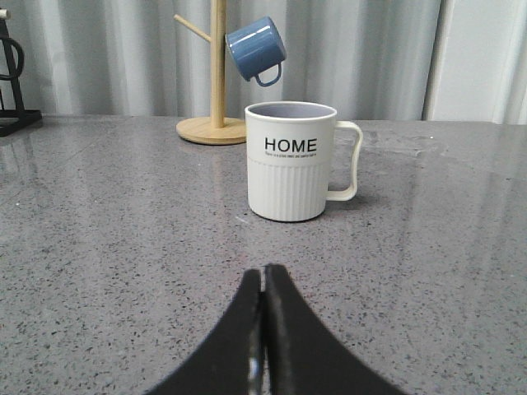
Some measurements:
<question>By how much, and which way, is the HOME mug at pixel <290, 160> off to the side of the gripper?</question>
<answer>The lateral move that lines the hand up with the HOME mug at pixel <290, 160> is 2.2 cm to the right.</answer>
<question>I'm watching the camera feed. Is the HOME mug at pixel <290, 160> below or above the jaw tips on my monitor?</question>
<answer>The HOME mug at pixel <290, 160> appears above the jaw tips in the shot.</answer>
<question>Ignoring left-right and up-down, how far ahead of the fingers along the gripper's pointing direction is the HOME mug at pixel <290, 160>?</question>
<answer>In the gripper's forward direction, the gap from the tips to the HOME mug at pixel <290, 160> measures 22.1 cm.</answer>
